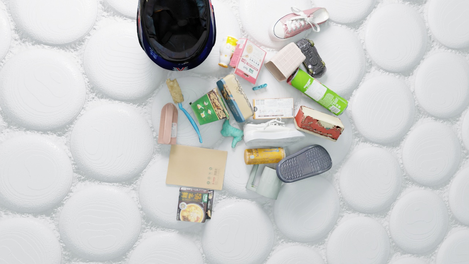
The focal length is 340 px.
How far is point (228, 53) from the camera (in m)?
1.156
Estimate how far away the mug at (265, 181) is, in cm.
123.9
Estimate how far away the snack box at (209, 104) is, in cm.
117.4
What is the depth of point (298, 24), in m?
1.169
